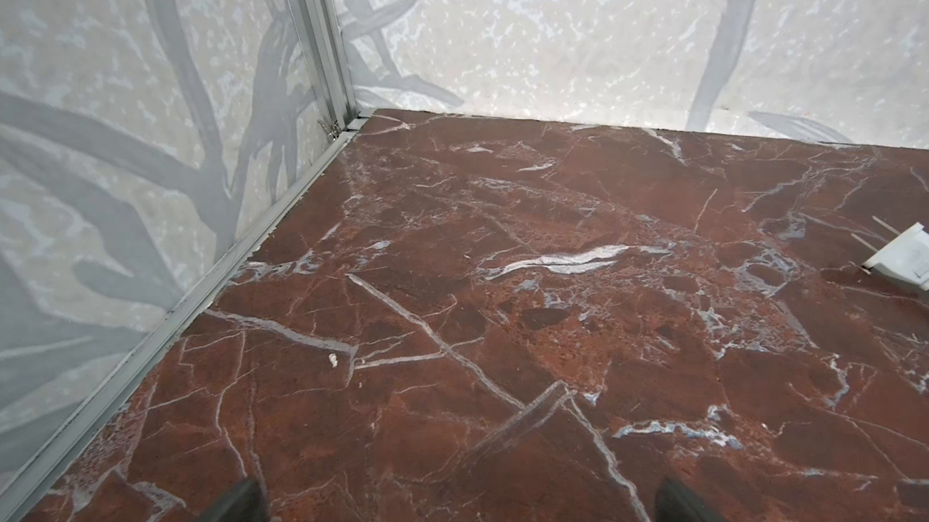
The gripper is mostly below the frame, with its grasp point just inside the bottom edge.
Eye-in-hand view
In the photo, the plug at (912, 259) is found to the right of the gripper.
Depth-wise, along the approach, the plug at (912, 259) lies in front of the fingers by 0.138 meters.
